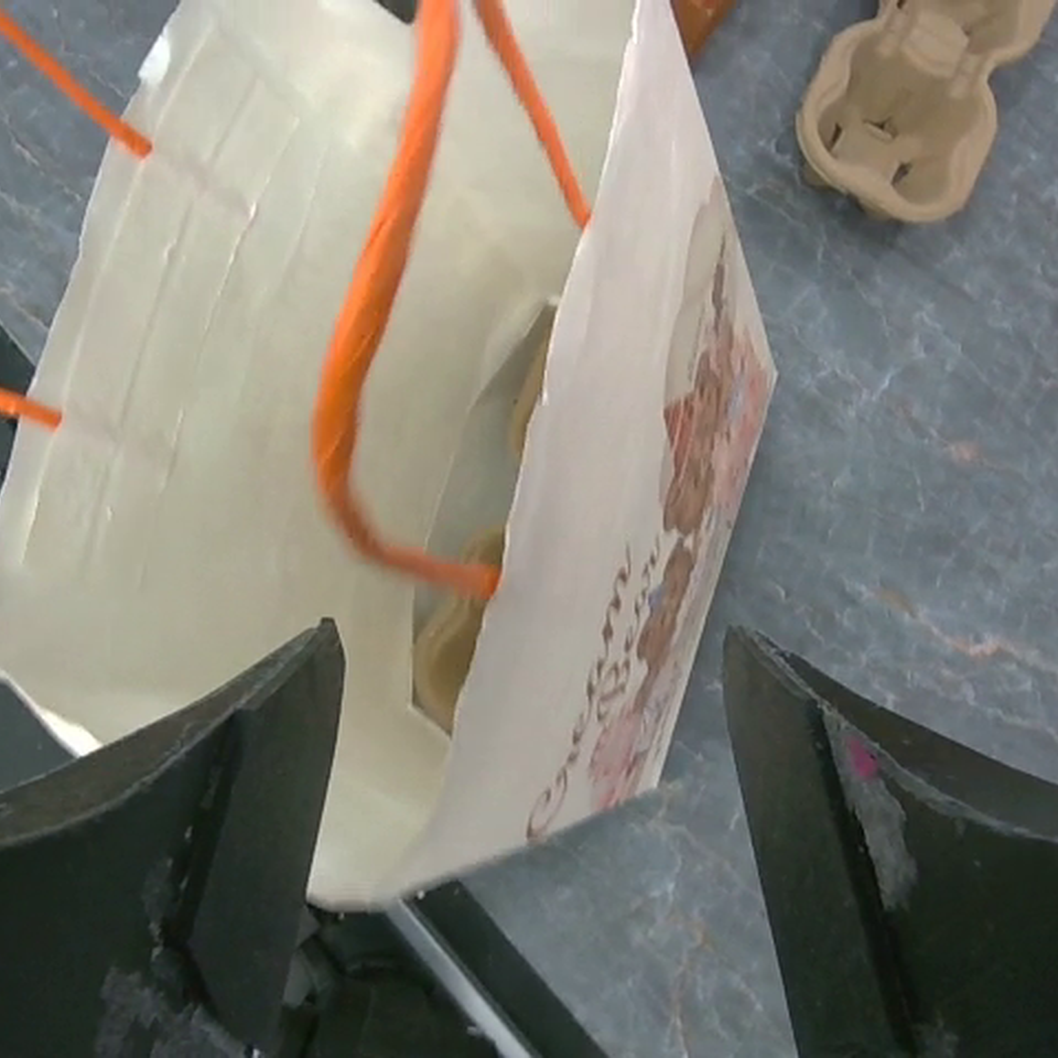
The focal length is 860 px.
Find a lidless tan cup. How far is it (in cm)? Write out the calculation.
Pixel: (895, 122)
Opposite edges: (829, 48), (996, 122)
Span in the image = √((996 - 829)² + (122 - 48)²) = 183 px
Actual span ≈ 10.2 cm
Distance = focal length × actual span / span in the image = 860 × 10.2 / 183 = 47.9 cm
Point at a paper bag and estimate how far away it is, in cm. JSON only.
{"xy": [166, 545], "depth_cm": 25.4}
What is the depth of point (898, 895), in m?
0.078
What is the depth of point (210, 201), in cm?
24.6
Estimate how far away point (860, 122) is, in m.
0.508
